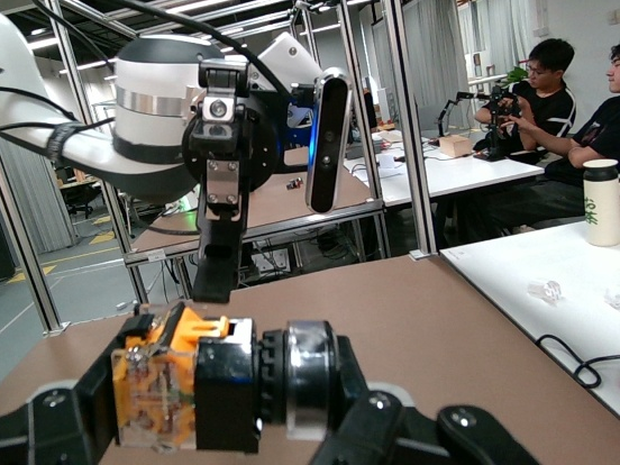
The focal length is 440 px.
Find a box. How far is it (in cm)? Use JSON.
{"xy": [454, 145], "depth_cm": 247.7}
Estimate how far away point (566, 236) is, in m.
1.19
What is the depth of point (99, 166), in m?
0.38
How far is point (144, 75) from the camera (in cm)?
33.5
